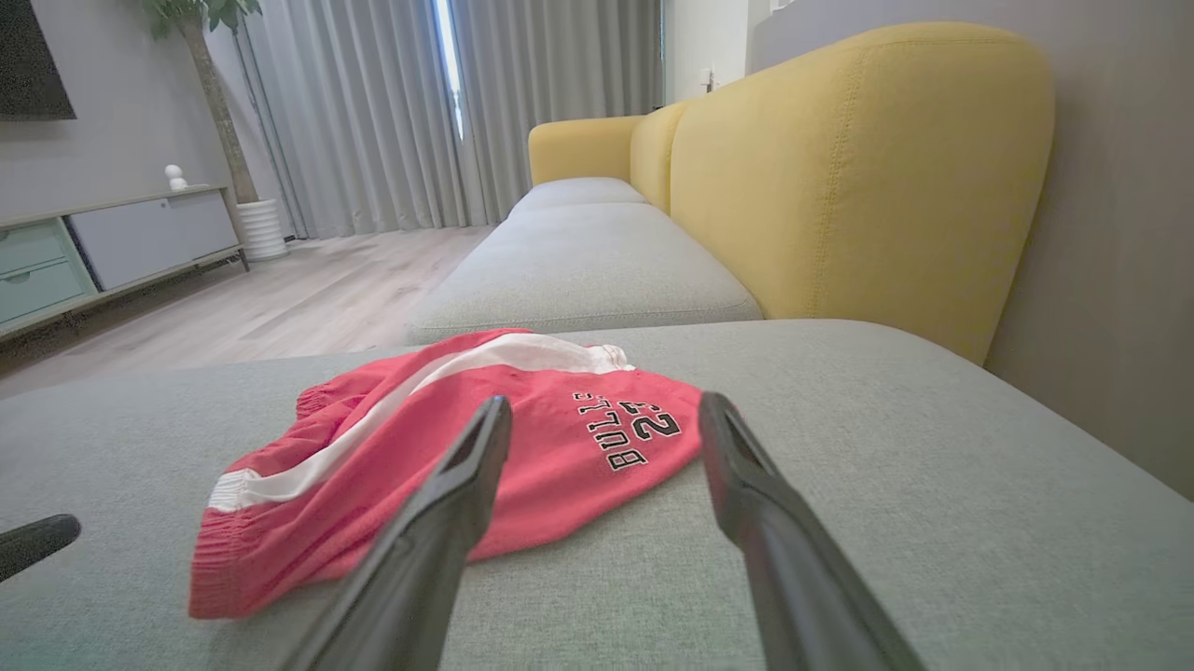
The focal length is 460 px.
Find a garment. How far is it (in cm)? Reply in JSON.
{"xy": [309, 495], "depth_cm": 21.6}
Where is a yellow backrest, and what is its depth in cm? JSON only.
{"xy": [860, 159], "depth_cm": 54.9}
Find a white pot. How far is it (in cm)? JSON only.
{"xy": [258, 212], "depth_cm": 279.5}
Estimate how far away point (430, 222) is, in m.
3.59
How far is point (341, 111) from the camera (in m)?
3.24
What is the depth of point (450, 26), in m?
3.05
